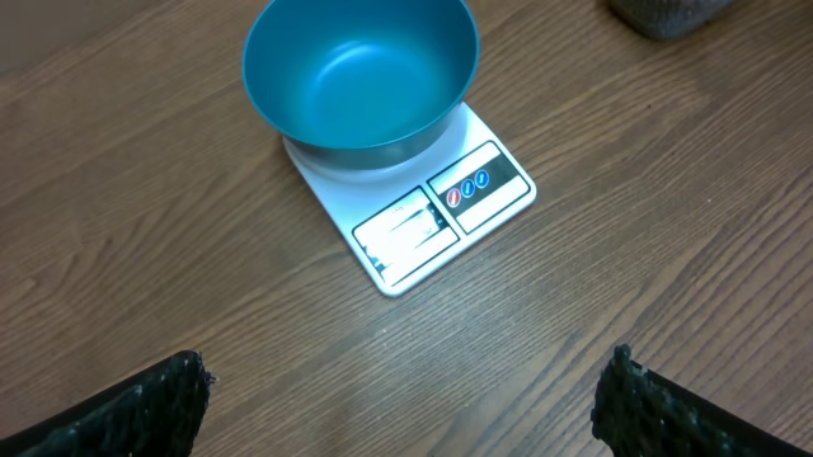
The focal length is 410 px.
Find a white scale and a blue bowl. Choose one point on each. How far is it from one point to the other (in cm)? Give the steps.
White scale: pixel (413, 210), depth ≈ 33.0 cm
Blue bowl: pixel (360, 65), depth ≈ 35.9 cm
Difference in the image plane ≈ 13.6 cm
Depth difference = 35.9 − 33.0 = 2.9 cm
Total distance = √(difference in the image plane² + depth difference²) = √(13.6² + 2.9²) = 13.9 cm
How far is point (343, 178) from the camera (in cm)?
32.6
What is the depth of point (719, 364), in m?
0.294
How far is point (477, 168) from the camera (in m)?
0.340
